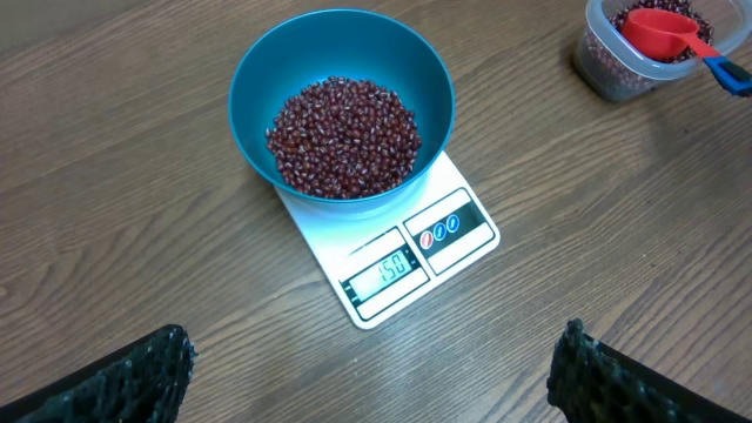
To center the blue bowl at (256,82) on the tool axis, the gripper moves 9.8 centimetres left and 3.1 centimetres up.
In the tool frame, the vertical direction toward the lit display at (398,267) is down.
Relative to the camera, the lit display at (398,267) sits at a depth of 32.9 centimetres.
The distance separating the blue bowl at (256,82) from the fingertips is 27.0 centimetres.
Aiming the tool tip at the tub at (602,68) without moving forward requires 22.8 centimetres right and 3.4 centimetres up.
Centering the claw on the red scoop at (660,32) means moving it 27.2 centimetres right and 6.8 centimetres up.
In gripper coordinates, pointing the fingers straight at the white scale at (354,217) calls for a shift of 2.0 centimetres left and 7.7 centimetres down.
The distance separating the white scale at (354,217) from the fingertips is 23.6 centimetres.
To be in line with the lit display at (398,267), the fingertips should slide 1.8 centimetres right.
